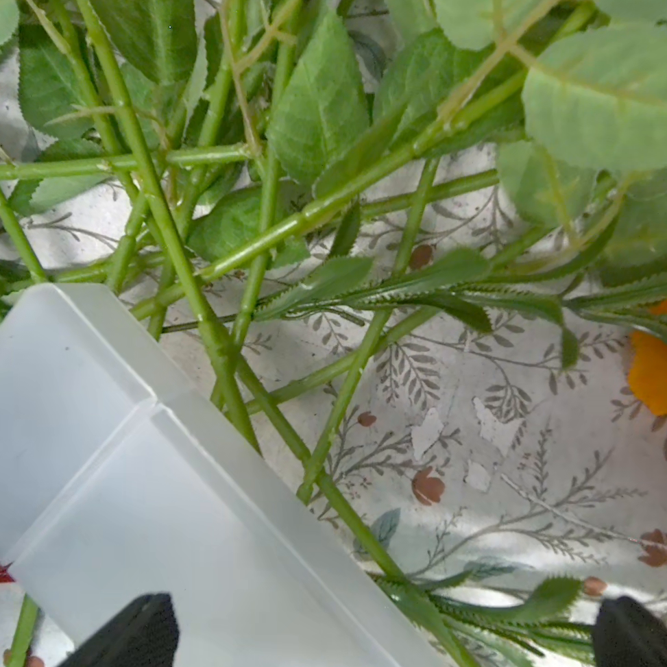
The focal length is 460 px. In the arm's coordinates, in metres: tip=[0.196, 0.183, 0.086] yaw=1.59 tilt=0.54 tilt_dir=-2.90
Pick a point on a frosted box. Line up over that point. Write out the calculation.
Frosted box: pixel (208, 524)
Spot straight below the gripper: (417, 517)
Gap right in the picture ≈ -0.051 m
Gap up in the picture ≈ 0.011 m
Picture right, in the arm's axes = (cos(yaw), sin(yaw)) = (cos(1.59), sin(1.59)) = (-0.019, 1.000)
Picture up, in the arm's axes = (-sin(yaw), cos(yaw)) = (-1.000, -0.019)
Move = gap right · picture right + gap up · picture up = -0.051 · (-0.019, 1.000) + 0.011 · (-1.000, -0.019) = (-0.010, -0.051) m
New position = tip + move = (0.196, 0.183) + (-0.010, -0.051) = (0.186, 0.132) m
Length of the move = √((-0.010)² + (-0.051)²) = 0.052 m
Lined up before moving (within 0.02 m)? 0.052 ≥ 0.02, so no
